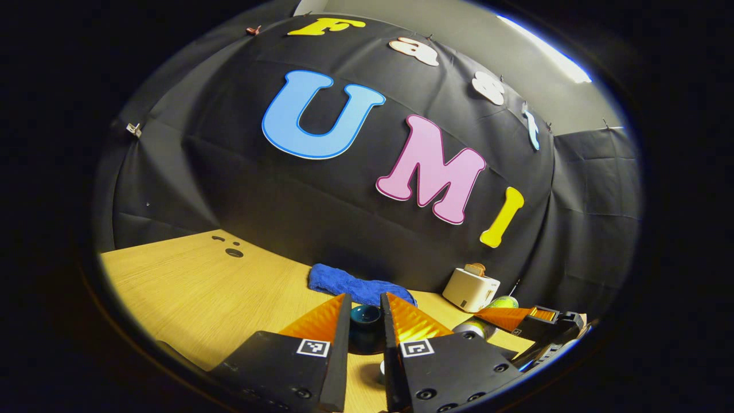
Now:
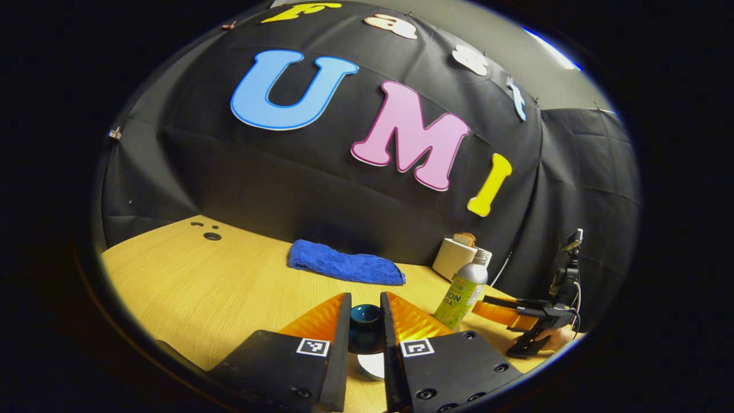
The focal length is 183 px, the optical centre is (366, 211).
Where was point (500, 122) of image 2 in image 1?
[515, 154]
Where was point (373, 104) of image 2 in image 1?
[398, 138]
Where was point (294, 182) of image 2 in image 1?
[319, 210]
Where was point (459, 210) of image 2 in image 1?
[471, 242]
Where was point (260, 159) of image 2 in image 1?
[288, 184]
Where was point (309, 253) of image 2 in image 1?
[329, 278]
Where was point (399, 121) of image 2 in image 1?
[422, 157]
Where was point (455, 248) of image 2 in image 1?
[465, 277]
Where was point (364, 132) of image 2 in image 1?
[389, 166]
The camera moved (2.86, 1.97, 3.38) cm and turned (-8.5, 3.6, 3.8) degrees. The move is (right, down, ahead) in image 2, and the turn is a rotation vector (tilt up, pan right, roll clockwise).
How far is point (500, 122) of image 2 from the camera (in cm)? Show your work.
Match in image 1: (515, 154)
Lens distortion: too large to triangulate
Depth ~ 54.8 cm
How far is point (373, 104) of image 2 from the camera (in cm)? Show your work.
Match in image 1: (398, 138)
Lens distortion: too large to triangulate
Depth ~ 45.4 cm
